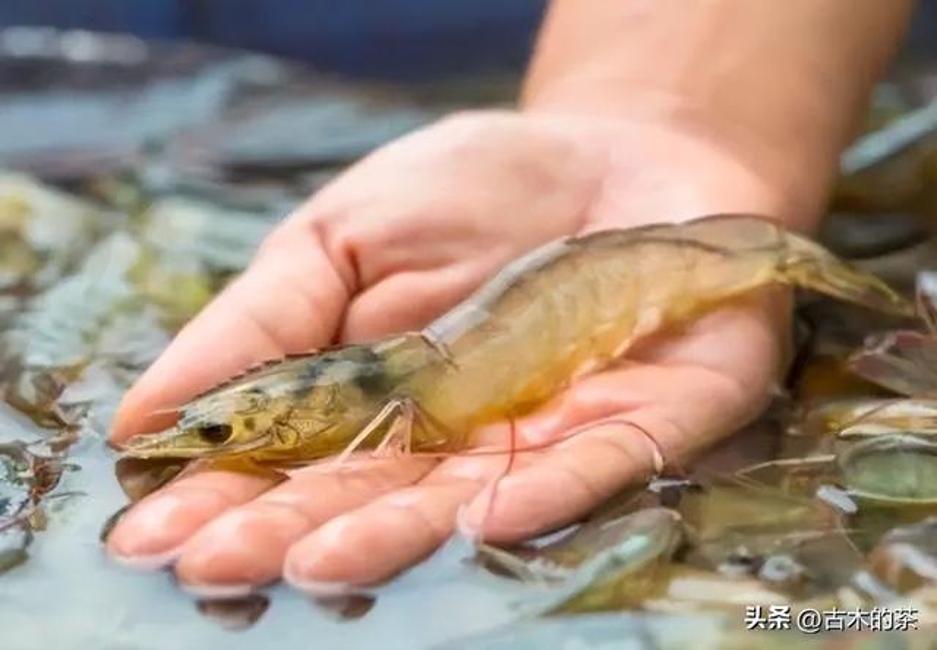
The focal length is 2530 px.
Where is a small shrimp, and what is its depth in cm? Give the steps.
Location: (504, 344)
Edges: (129, 456), (826, 251)
Size in the image = sqrt((826 - 129)^2 + (456 - 251)^2) = 727 px
True size: about 13.5 cm
Distance = focal length * true size / size in the image = 2530 * 13.5 / 727 = 47.0 cm
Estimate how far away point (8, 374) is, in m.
0.521
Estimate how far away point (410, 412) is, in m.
0.450
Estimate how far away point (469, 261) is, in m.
0.518
